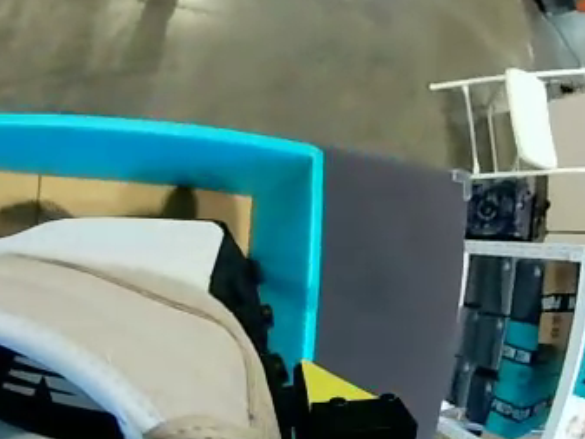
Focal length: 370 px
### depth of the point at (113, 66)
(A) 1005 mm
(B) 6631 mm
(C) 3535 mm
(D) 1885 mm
(A) 1005 mm

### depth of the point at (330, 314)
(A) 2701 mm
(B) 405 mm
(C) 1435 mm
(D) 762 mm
(B) 405 mm

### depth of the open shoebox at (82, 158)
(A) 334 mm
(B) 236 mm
(B) 236 mm

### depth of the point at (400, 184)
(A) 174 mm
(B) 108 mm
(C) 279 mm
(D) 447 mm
(D) 447 mm

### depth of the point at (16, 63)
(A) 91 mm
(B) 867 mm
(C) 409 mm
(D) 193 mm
(B) 867 mm

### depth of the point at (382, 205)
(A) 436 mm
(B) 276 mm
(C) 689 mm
(A) 436 mm

